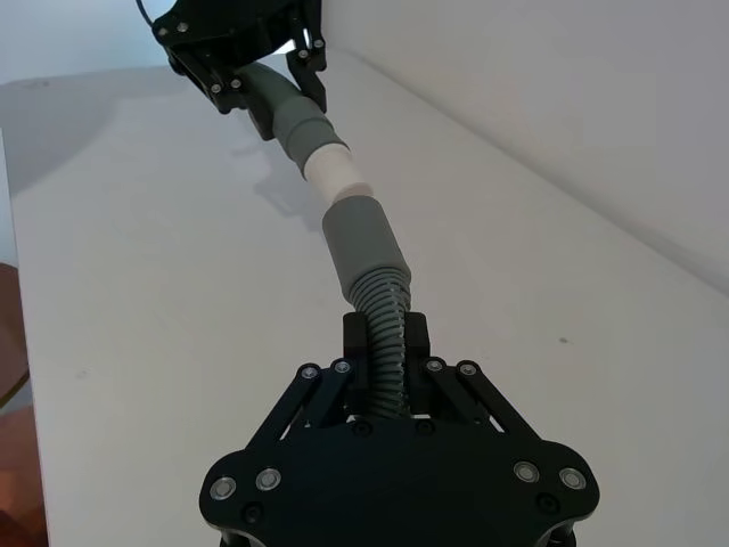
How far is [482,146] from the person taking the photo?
548 mm

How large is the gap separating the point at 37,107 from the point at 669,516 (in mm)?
775

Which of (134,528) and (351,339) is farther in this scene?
(134,528)

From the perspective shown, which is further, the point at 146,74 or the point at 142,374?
the point at 146,74

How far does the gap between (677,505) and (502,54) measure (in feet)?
1.587

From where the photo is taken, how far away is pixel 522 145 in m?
0.557

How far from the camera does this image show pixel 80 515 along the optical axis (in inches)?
9.39

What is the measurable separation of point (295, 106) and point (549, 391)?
0.818 ft

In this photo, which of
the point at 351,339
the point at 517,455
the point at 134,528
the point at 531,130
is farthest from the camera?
the point at 531,130

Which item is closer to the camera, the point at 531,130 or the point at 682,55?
the point at 682,55

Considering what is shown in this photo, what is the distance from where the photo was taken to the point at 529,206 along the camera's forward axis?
46.2cm

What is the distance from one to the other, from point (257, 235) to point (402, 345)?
280 mm

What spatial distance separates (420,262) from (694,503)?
0.247 metres

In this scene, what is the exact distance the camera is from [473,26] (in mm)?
554

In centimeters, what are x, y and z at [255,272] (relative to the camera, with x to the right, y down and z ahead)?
(-9.4, 0.0, 38.1)

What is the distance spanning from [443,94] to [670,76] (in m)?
0.310

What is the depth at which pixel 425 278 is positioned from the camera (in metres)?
0.387

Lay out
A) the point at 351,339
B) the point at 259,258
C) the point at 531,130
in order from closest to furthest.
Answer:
1. the point at 351,339
2. the point at 259,258
3. the point at 531,130

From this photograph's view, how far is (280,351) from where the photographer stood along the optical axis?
12.90 inches

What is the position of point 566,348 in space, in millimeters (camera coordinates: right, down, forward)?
(151, 57, 338)

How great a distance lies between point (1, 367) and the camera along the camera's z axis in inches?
23.58

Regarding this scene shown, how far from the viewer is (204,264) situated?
38.6 cm

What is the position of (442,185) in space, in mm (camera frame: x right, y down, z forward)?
(82, -96, 486)
